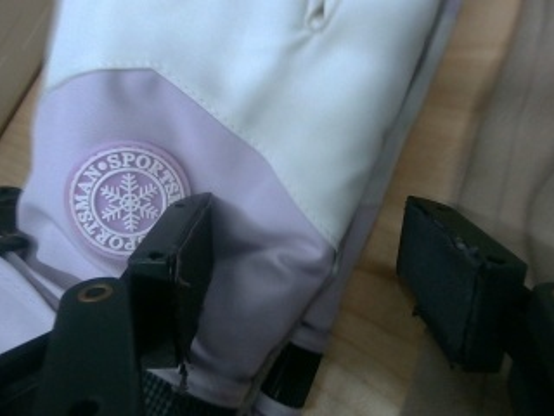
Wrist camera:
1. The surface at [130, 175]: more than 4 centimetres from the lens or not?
yep
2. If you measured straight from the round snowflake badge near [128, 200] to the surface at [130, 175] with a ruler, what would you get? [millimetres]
6 millimetres
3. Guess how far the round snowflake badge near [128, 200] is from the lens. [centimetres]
9.7 centimetres
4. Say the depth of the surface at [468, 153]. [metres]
0.115 metres
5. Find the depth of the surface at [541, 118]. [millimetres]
110 millimetres
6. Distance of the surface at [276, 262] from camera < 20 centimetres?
yep
